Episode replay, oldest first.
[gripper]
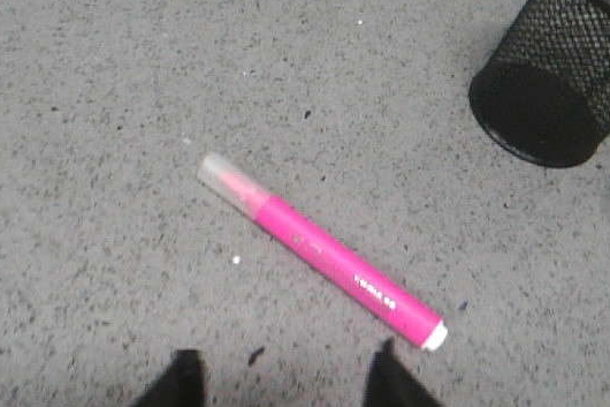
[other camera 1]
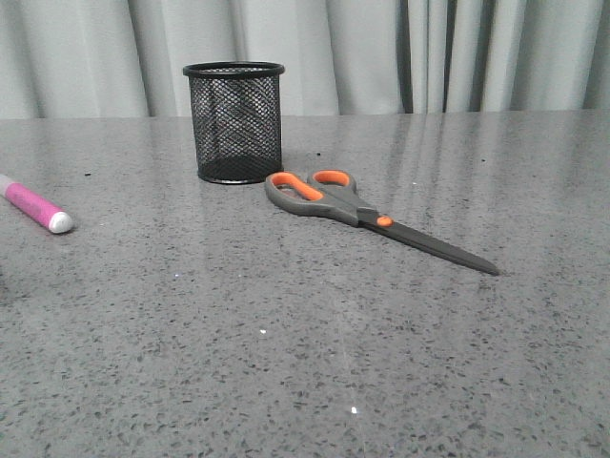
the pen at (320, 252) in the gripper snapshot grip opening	1.6 centimeters.
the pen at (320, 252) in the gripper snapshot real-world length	13.4 centimeters.
